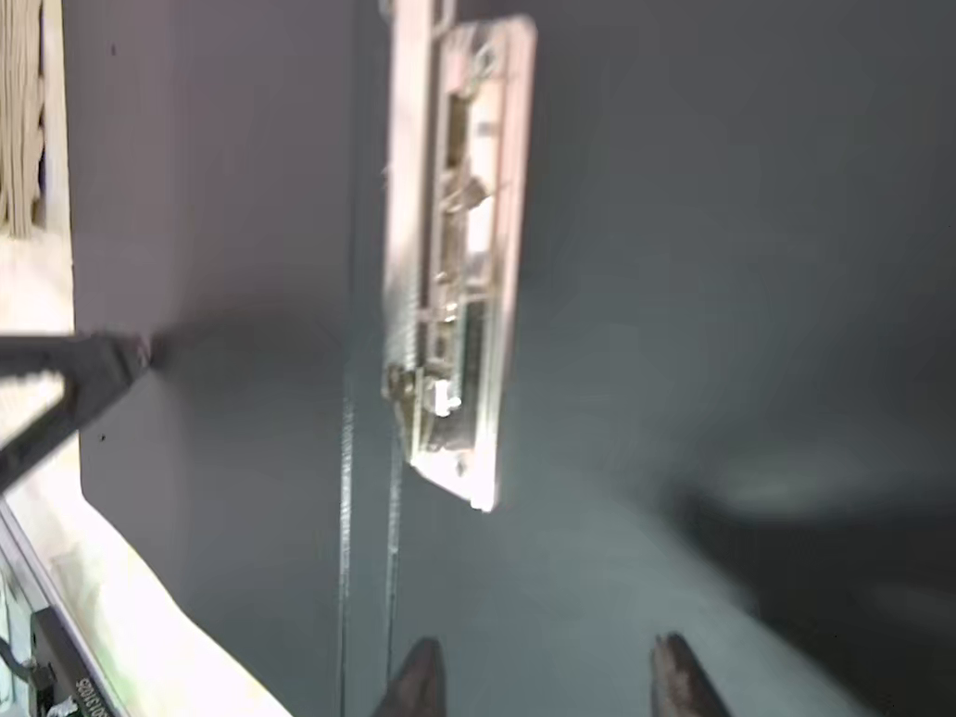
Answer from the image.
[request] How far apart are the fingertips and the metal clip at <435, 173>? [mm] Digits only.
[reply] 81
